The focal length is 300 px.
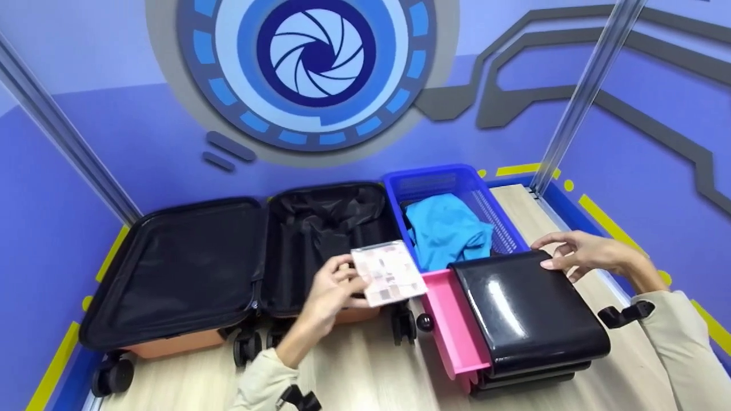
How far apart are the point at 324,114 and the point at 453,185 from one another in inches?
17.05

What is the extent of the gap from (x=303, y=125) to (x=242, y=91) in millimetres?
154

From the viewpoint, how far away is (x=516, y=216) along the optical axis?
0.89 meters

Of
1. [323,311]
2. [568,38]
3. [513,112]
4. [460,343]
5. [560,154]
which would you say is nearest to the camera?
[323,311]

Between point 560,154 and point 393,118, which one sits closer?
point 393,118

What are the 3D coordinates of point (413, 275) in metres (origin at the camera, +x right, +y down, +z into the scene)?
(0.090, 0.131, 0.521)

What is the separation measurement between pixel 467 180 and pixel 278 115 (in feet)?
1.81

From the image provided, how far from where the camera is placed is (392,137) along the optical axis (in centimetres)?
81.3

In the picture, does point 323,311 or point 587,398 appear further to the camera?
point 587,398

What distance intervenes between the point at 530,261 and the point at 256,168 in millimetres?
667

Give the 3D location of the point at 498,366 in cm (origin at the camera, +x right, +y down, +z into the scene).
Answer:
(20.3, 24.7, 44.7)

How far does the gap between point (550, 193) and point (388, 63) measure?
699mm

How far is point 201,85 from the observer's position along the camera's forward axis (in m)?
0.63

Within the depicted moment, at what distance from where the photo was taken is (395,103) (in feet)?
2.41

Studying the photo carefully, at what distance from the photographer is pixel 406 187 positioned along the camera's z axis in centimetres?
89.5

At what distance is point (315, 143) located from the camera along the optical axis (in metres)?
0.77

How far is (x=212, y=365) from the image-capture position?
2.027ft

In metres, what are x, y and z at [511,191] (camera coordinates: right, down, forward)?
(0.476, -0.028, 0.959)

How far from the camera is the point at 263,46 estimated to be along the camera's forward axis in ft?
1.97

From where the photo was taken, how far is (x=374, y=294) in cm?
48.9

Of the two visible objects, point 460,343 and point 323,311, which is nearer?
point 323,311

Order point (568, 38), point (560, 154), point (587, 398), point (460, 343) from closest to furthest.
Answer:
point (460, 343)
point (587, 398)
point (568, 38)
point (560, 154)

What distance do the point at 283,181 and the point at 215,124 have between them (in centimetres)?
22.1
